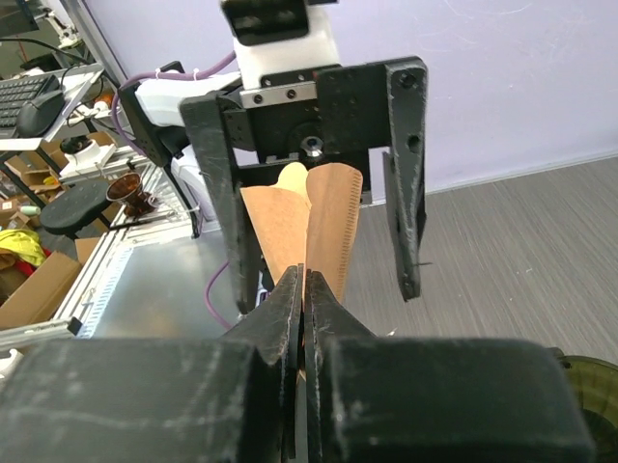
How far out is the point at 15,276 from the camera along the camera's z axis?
2.227 metres

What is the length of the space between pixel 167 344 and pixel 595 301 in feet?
2.164

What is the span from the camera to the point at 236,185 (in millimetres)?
216

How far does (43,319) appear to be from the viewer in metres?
1.132

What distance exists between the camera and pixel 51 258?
1.240 m

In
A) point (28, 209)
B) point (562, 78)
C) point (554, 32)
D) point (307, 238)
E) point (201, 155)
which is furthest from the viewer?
point (28, 209)

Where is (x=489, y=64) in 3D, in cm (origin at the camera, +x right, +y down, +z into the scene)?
(33.3, -31.1, 69.8)

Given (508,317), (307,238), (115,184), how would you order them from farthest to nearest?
(115,184) → (508,317) → (307,238)

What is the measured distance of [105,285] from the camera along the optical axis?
83.9 centimetres

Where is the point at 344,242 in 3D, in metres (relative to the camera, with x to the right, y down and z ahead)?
(0.015, 0.005, 0.166)

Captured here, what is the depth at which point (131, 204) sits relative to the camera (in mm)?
1006

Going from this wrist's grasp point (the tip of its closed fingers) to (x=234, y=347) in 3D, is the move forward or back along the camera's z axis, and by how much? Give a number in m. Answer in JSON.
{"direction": "back", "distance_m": 0.114}

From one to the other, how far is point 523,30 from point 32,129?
849 mm

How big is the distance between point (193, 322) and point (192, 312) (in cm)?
2.8

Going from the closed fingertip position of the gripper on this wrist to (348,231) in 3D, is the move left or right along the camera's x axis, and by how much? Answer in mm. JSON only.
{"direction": "right", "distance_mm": 20}

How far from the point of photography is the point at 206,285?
0.756 meters

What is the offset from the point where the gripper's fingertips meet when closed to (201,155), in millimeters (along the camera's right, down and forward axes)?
(-59, -61, 64)

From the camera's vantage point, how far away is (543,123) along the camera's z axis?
0.778m

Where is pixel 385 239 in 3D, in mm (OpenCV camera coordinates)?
(145, 17, 731)

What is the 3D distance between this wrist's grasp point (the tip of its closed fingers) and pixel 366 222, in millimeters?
644

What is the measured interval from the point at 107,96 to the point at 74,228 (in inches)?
42.58

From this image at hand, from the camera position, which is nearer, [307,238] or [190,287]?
[307,238]

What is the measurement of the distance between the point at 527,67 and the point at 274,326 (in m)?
0.811

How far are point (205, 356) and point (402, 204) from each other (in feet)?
0.584

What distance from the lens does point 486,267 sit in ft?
2.050

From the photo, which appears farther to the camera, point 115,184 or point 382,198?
point 115,184

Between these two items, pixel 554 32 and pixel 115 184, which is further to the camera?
pixel 115 184
